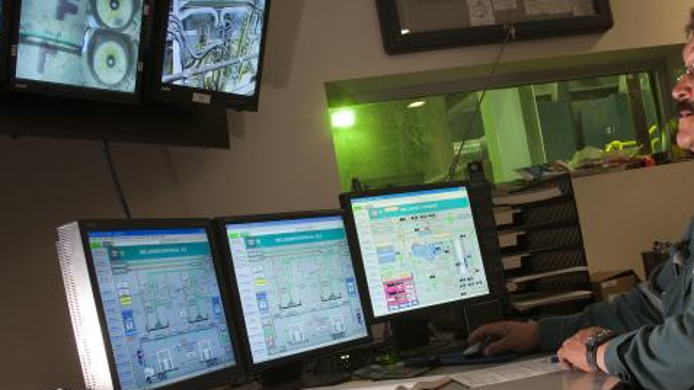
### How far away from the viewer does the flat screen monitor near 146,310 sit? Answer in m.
around 1.60 m

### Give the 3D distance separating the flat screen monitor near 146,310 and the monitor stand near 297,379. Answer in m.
around 0.46 m

